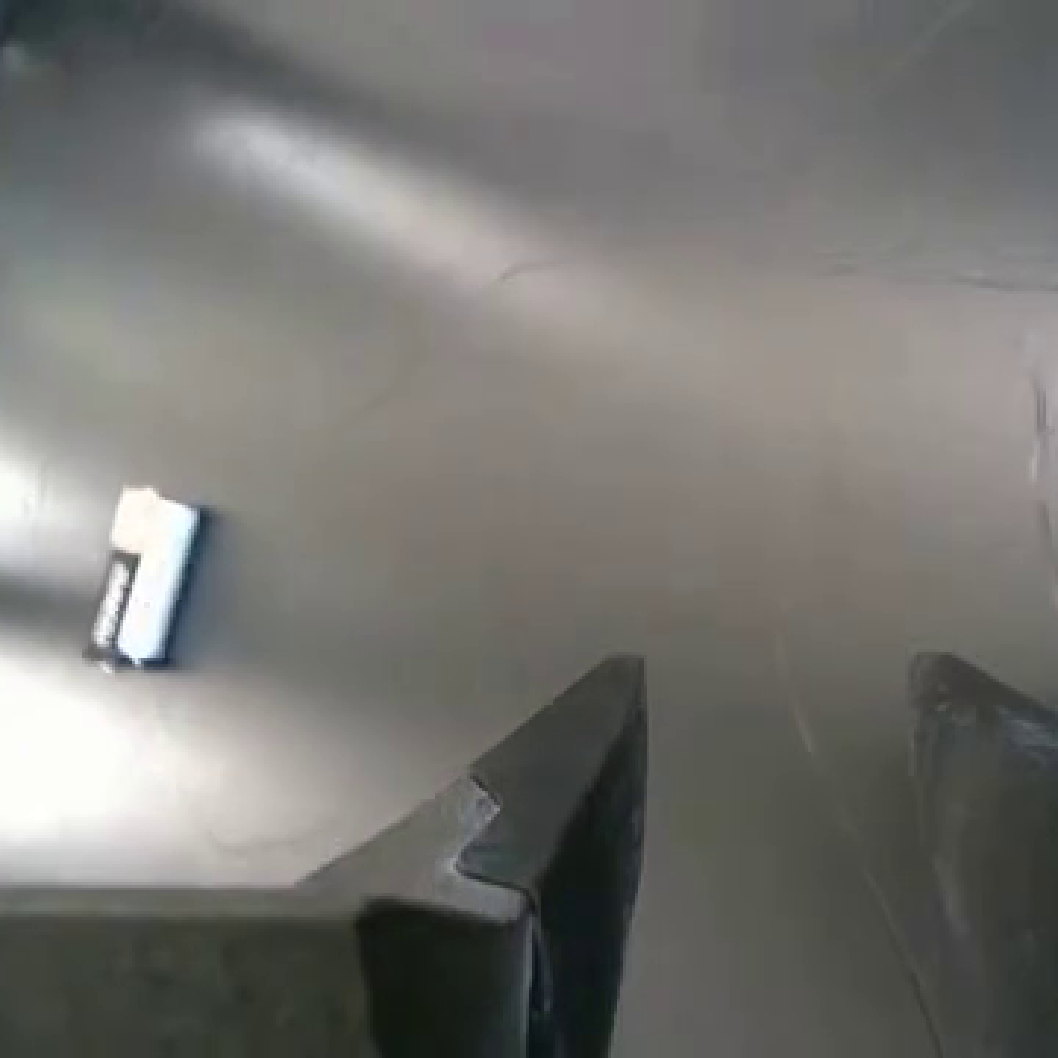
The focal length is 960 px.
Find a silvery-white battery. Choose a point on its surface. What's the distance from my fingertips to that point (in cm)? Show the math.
Where the fingertips would meet: pixel (764, 698), depth ≈ 10.9 cm
Silvery-white battery: pixel (157, 524), depth ≈ 25.7 cm
Forward = object depth - fingertip depth = 25.7 - 10.9 = 14.8 cm
Right of the fingertips ≈ -15.0 cm
Down from the fingertips ≈ -2.1 cm
Straight-line distance = √(forward² + right² + down²) = √(14.8² + (-15.0)² + (-2.1)²) = 21.2 cm
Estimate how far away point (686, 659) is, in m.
0.157
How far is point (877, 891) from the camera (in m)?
0.130
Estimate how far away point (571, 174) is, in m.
0.203
